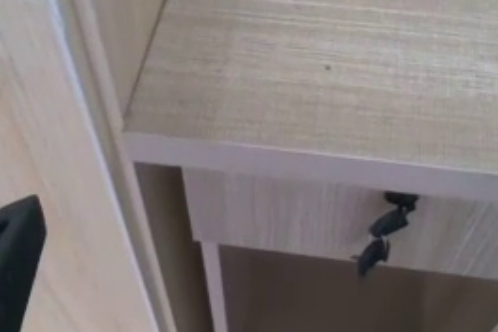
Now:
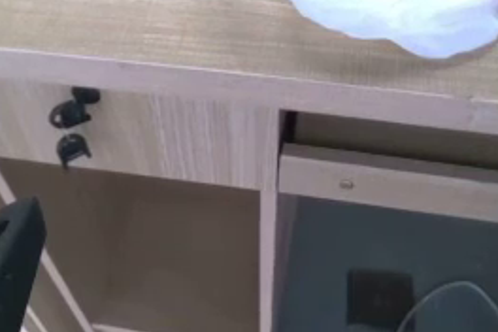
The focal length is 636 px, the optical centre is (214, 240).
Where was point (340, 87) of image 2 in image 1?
out of view
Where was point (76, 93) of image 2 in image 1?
[391, 198]
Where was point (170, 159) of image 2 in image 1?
[461, 257]
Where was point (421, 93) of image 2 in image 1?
out of view
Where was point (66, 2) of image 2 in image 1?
[395, 95]
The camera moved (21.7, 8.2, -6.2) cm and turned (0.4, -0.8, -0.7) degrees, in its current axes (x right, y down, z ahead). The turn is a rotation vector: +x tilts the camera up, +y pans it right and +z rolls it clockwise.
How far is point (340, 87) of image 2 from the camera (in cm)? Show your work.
Match in image 1: out of view, so can't triangulate
Depth ≈ 38.8 cm
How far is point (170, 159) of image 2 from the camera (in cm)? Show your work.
Match in image 1: (461, 257)
Lens distortion: small
With the camera's turn undone = (461, 257) rotated by (-0.4, 0.8, 0.7) degrees = (471, 265)
Parallax in x = 471 - 170 = 301 px
Pixels from centre = 471 - 214 = 257 px
Depth = (focal length * move right - pixels from centre * move ahead) / parallax = (636 * 21.7 - 257 * (-6.2)) / 301 = (13801.2 - (-1593.4)) / 301 = 15394.6 / 301 = 51.1 cm
